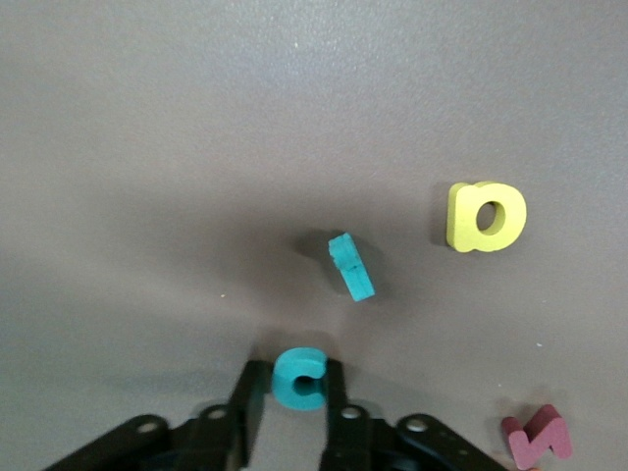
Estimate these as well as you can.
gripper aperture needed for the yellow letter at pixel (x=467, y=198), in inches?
1.0
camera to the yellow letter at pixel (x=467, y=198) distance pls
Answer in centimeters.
12.7
